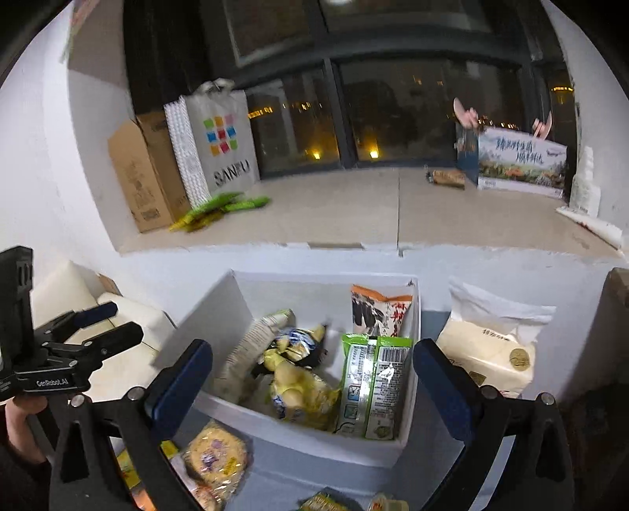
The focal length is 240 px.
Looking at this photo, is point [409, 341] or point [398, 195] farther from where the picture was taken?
Point [398, 195]
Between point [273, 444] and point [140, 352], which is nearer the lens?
Point [273, 444]
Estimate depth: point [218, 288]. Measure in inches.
14.1 inches
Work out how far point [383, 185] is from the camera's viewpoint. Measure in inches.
22.6 inches
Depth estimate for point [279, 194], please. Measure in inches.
26.7 inches
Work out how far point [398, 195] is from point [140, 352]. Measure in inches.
41.7 inches
